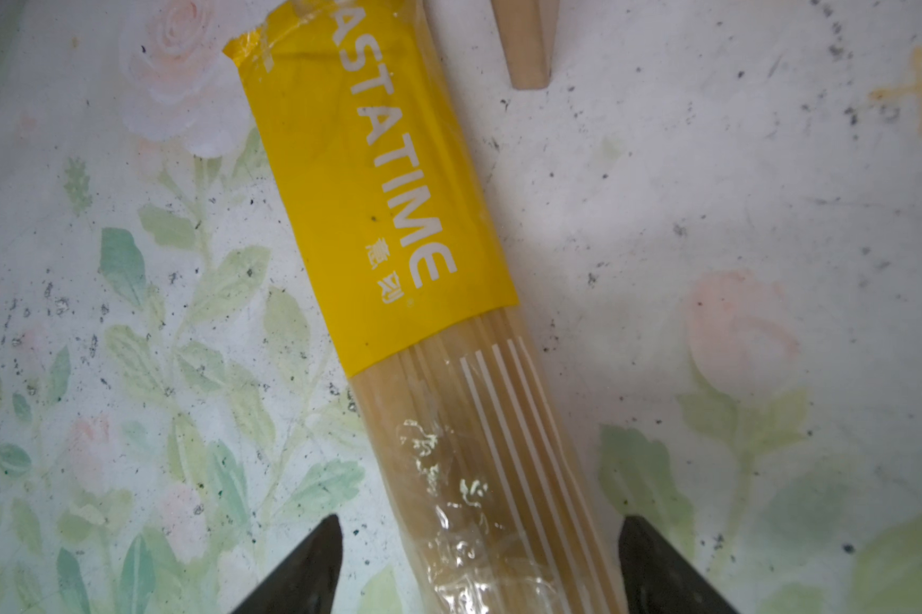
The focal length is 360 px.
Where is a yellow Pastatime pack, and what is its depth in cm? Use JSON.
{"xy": [380, 191], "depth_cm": 12.8}
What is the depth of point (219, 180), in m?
0.188
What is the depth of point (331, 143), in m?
0.136
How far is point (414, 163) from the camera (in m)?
0.128
